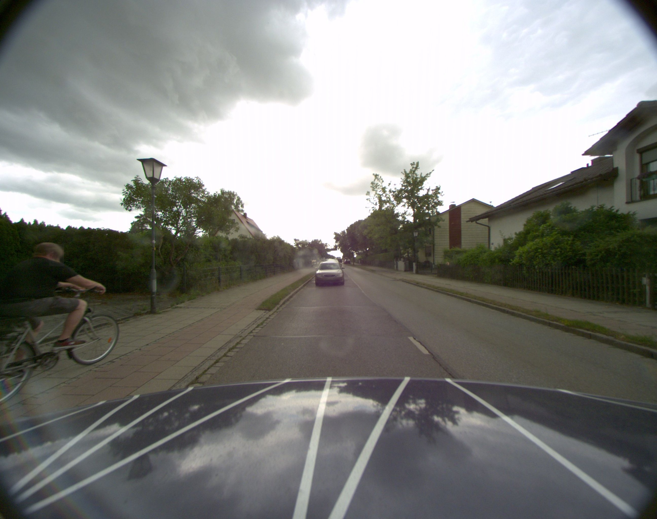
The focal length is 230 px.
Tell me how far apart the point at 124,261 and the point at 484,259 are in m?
15.8

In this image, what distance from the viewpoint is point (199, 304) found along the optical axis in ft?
26.7

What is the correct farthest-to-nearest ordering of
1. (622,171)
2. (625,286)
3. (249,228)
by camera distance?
(249,228)
(622,171)
(625,286)

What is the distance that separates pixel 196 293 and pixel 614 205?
59.1 feet

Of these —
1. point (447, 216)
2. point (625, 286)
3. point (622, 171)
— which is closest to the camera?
point (625, 286)

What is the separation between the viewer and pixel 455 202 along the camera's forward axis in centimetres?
3232

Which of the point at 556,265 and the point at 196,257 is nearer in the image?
the point at 556,265

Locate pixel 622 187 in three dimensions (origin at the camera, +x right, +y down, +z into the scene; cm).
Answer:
(1204, -307, 949)

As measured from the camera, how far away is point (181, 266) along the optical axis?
10167 mm

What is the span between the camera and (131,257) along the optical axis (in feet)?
30.6

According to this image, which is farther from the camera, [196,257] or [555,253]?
[196,257]

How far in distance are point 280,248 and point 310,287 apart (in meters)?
10.9

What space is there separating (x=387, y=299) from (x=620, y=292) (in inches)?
254

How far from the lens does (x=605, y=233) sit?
844 cm

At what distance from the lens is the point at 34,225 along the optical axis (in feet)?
30.6

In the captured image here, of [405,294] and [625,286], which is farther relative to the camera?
[405,294]

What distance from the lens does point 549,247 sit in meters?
8.59

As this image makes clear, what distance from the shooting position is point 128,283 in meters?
9.18

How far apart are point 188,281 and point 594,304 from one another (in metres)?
13.9

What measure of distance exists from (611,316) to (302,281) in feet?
43.6

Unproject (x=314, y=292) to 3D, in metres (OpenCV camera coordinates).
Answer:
(-0.80, 1.57, 12.05)

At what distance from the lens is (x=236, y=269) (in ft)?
44.5

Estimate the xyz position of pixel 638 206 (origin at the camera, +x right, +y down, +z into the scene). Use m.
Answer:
(12.03, -2.15, 8.99)
